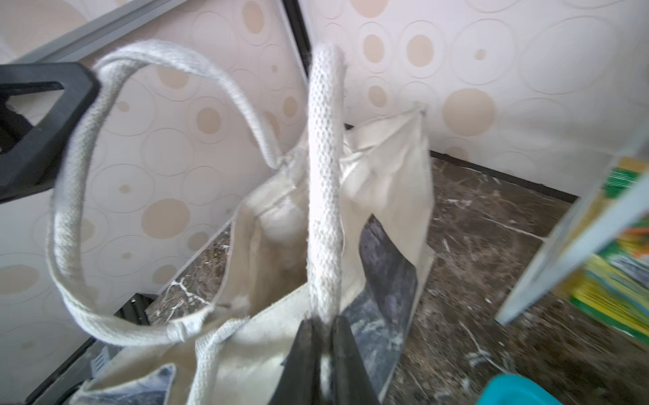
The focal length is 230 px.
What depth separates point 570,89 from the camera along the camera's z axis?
0.354 meters

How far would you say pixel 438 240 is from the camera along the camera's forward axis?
1.459 ft

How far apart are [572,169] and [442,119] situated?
0.248 meters

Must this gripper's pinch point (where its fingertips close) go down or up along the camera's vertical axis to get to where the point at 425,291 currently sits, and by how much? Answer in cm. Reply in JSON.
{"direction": "down", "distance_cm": 10.1}

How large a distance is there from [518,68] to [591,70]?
0.282 ft

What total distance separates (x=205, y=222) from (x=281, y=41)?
0.510 metres

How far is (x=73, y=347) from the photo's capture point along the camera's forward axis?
1.727 feet

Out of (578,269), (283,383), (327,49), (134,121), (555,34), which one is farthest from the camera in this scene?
(134,121)

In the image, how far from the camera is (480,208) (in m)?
0.457

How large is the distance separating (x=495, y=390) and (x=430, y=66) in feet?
1.663

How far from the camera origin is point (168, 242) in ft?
1.941

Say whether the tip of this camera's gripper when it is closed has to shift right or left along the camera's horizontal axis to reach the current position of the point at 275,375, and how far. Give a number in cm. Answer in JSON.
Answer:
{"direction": "left", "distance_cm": 2.7}

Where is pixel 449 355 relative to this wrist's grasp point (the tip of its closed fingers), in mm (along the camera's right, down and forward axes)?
(190, 169, 248)

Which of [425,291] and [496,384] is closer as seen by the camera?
[496,384]

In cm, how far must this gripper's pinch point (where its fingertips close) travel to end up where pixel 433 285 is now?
37.5

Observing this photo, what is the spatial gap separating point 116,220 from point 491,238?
765mm

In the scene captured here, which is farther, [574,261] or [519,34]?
[519,34]

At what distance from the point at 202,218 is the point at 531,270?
2.402 feet

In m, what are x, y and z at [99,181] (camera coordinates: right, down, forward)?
(-0.444, -0.036, 0.445)

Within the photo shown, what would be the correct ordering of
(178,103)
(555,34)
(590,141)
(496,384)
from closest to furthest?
(496,384) → (555,34) → (590,141) → (178,103)

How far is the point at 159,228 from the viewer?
0.561 meters

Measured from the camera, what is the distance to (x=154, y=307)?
0.544 metres

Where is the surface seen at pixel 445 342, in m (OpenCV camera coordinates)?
(0.189, 0.207, 0.353)

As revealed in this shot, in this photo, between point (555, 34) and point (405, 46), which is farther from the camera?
point (405, 46)

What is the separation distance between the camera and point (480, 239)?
424mm

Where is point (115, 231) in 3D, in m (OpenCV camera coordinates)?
(-0.460, 0.064, 0.499)

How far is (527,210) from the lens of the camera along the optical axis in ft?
1.410
